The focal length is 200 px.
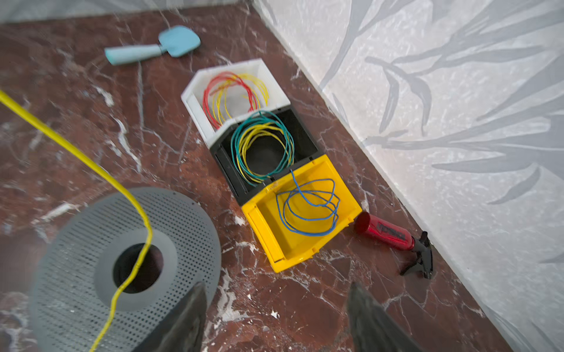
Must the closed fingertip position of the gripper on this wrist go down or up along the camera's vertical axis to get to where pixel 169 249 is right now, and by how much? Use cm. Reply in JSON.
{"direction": "down", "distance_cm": 3.9}

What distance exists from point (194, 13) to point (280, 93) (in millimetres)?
369

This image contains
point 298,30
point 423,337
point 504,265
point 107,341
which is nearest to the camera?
point 107,341

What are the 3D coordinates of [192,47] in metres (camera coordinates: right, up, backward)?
(-0.196, 0.289, -0.472)

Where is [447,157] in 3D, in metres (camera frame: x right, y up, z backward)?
(0.370, 0.039, -0.424)

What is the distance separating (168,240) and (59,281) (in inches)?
4.42

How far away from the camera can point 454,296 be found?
1.451 feet

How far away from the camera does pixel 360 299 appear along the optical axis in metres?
0.08

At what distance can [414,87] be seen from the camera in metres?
0.42

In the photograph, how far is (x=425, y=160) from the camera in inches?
18.08

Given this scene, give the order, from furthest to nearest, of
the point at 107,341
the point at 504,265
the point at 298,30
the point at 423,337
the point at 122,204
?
1. the point at 298,30
2. the point at 504,265
3. the point at 423,337
4. the point at 122,204
5. the point at 107,341

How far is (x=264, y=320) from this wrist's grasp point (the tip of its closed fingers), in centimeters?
28.4

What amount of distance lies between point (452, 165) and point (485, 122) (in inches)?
3.73

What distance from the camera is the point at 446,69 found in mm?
369

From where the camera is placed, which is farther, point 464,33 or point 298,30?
point 298,30

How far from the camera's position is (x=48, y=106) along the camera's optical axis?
1.150 ft

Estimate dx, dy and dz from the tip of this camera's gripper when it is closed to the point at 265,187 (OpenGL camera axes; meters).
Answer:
(-0.013, 0.035, -0.231)

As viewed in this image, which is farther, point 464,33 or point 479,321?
point 479,321

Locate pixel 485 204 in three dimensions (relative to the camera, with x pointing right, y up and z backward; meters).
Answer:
(0.433, -0.053, -0.407)

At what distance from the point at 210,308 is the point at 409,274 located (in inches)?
16.13

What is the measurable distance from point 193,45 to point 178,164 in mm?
290

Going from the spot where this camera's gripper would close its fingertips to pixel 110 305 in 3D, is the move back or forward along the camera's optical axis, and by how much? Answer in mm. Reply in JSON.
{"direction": "forward", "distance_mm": 133}

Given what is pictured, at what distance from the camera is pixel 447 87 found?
0.38 m

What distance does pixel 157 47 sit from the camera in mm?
444

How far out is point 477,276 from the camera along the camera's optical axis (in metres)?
0.47

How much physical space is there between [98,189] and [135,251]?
14.2 centimetres
